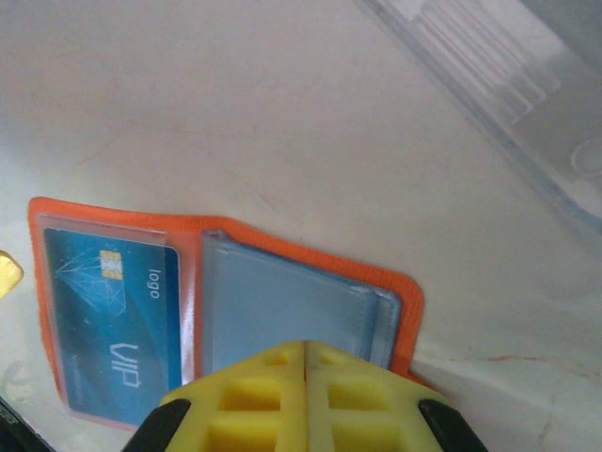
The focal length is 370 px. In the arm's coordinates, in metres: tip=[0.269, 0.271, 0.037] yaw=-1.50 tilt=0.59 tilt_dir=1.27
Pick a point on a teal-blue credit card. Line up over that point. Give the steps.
Teal-blue credit card: at (116, 286)
Going straight down, the gripper lands at: (340, 323)
Gap right in the image ≈ -0.082 m
Gap up in the image ≈ 0.000 m
Image right, in the arm's axes = (cos(yaw), sin(yaw)) = (cos(-1.50), sin(-1.50)) = (0.071, -0.997)
Image up, in the arm's axes = (-sin(yaw), cos(yaw)) = (0.997, 0.071)
Move = gap right * image right + gap up * image up = -0.082 * (0.071, -0.997) + 0.000 * (0.997, 0.071) = (-0.006, 0.082) m
Target = tip + move = (0.269, 0.271) + (-0.006, 0.082) = (0.263, 0.353) m
Distance to move = sqrt((-0.006)^2 + 0.082^2) = 0.082 m
Lined up already (within 0.02 m)? 0.082 >= 0.02, so no
